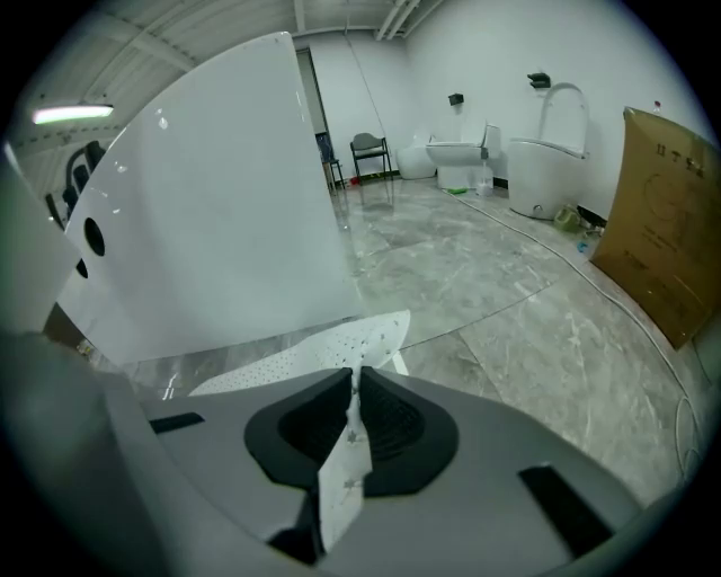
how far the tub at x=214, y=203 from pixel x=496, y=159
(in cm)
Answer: Approximately 211.7 centimeters.
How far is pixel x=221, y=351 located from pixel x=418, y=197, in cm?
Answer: Approximately 153.8 centimeters.
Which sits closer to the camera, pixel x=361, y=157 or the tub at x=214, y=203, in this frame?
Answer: The tub at x=214, y=203.
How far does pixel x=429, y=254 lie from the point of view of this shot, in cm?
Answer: Approximately 60.3 centimeters.
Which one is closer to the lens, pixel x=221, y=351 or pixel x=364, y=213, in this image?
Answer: Pixel x=221, y=351.
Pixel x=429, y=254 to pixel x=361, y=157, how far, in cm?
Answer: Approximately 232.4 centimeters.
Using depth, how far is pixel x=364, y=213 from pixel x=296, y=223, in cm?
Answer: Approximately 94.9 centimeters.
